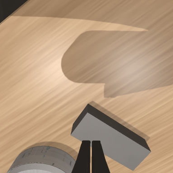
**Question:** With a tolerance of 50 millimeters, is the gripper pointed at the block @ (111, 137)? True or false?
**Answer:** True.

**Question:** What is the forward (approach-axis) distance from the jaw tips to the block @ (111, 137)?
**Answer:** Roughly 56 millimeters.

